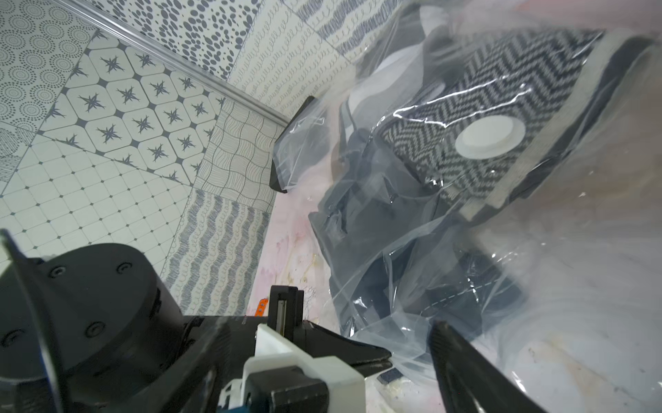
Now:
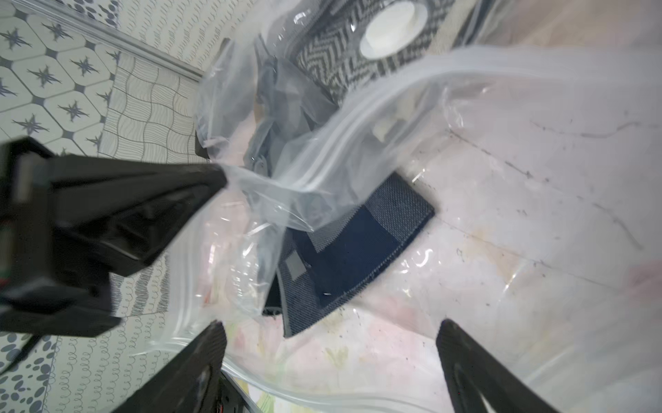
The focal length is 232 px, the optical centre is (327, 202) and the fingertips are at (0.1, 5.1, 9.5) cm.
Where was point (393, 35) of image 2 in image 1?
[487, 143]
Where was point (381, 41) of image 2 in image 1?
[478, 144]
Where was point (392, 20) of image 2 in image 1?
[487, 129]
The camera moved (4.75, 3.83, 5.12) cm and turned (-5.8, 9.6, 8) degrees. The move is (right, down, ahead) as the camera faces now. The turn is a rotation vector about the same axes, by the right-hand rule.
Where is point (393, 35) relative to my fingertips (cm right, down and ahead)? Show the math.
Match in image 1: (487, 143)
Lens distortion: small
With the camera's turn undone = (487, 143) rotated by (5.8, -9.6, -8) degrees = (429, 106)
Parallax in y = 106 - 35 = 71 px
Pixels from centre = 106 - 202 = -96 px
Depth = (focal length * move down - pixels from centre * move ahead) / parallax = (232 * 3.83 - (-96) * 5.12) / 71 = (888.56 - (-491.52)) / 71 = 1380.08 / 71 = 19.4 cm
Right of the camera: about 5.5 cm
Down from the camera: about -13.1 cm
Offset = (right, down, depth) - fingertips = (5.5, -13.1, 19.4) - (0.1, 5.1, 9.5) = (5.4, -18.2, 9.9) cm
Between the fingers? no
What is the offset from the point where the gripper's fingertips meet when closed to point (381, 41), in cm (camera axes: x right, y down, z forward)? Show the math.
Match in image 1: (478, 144)
Lens distortion: small, but non-square pixels can throw off triangulation
Depth: about 19.0 cm
Right of the camera: about 4.4 cm
Down from the camera: about -12.4 cm
Offset = (right, down, depth) - fingertips = (4.4, -12.4, 19.0) - (0.1, 5.1, 9.5) = (4.3, -17.5, 9.5) cm
Between the fingers? no
